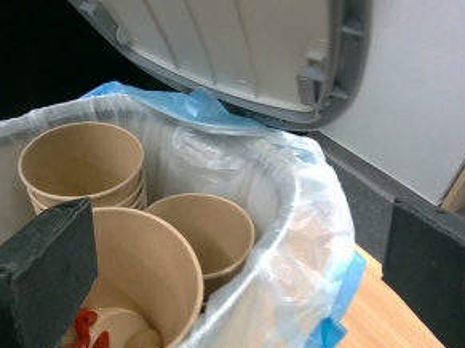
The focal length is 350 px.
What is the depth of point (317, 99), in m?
0.168
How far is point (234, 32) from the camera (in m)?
0.175
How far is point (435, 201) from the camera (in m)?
1.422
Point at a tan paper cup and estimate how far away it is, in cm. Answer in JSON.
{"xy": [80, 162], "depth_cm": 24.8}
